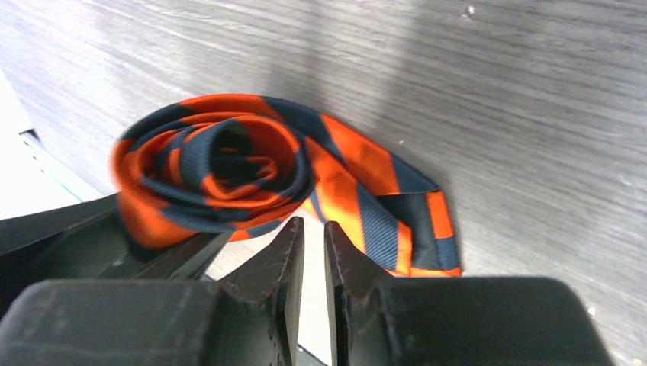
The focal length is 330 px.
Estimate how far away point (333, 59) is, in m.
0.134
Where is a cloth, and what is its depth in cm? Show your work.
Pixel: (232, 158)
Opposite edges: (112, 161), (443, 198)
Size in pixels = √((443 - 112)² + (198 - 161)²) = 333 px
True size ≈ 12.9 cm
Distance from the camera = focal length · true size / size in pixels = 330 · 12.9 / 333 = 12.8 cm
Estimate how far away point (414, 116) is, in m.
0.127
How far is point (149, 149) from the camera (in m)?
0.124
